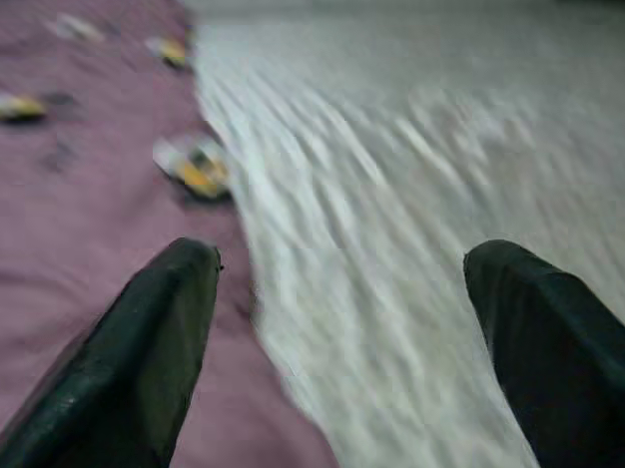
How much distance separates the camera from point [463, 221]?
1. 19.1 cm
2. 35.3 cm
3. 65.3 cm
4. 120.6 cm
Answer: 2
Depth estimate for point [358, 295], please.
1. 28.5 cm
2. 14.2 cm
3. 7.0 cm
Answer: 1
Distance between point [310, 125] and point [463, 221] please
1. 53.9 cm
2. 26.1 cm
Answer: 2
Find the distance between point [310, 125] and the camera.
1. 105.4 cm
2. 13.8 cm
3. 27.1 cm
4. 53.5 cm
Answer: 4
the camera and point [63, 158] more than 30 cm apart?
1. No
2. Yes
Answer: 2
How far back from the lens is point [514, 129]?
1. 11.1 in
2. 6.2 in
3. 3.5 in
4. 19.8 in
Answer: 4
